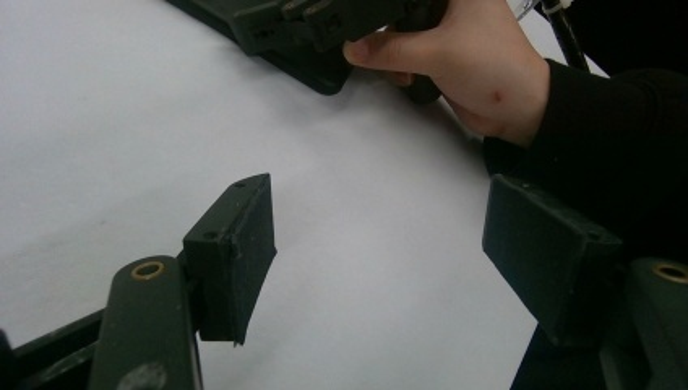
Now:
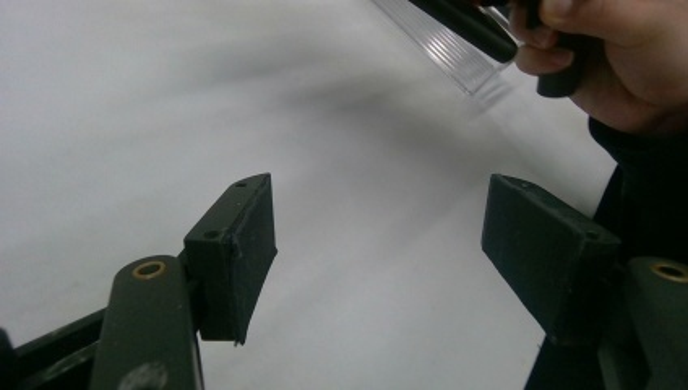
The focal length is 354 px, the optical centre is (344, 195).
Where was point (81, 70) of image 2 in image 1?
[89, 17]
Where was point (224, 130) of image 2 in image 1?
[236, 80]
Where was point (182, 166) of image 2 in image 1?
[197, 113]
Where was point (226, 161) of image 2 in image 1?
[240, 109]
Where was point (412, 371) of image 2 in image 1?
[430, 309]
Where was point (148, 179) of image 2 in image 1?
[164, 125]
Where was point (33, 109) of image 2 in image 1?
[45, 54]
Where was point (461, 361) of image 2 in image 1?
[476, 301]
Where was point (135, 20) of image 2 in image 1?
out of view
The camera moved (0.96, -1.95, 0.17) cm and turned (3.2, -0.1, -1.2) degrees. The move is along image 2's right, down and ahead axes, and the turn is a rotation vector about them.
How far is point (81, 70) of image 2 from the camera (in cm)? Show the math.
In image 1: (89, 17)
Lens distortion: small
With the camera's turn undone = (89, 17) rotated by (-3.2, 0.1, 1.2) degrees = (100, 36)
Disparity in y = 36 − 70 = -34 px
Pixels from centre = 36 − 195 = -159 px
Depth = (focal length × move down − pixels from centre × move ahead) ÷ disparity = (354 × (-1.95) − (-159) × 0.17) ÷ (-34) = (-690.3 − (-27.03)) ÷ (-34) = -663.27 ÷ (-34) = 19.5 cm
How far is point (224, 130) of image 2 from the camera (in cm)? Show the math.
In image 1: (236, 80)
Lens distortion: small
With the camera's turn undone = (236, 80) rotated by (-3.2, 0.1, 1.2) degrees = (241, 99)
Disparity in y = 99 − 130 = -31 px
Pixels from centre = 99 − 195 = -96 px
Depth = (focal length × move down − pixels from centre × move ahead) ÷ disparity = (354 × (-1.95) − (-96) × 0.17) ÷ (-31) = (-690.3 − (-16.32)) ÷ (-31) = -673.98 ÷ (-31) = 21.7 cm
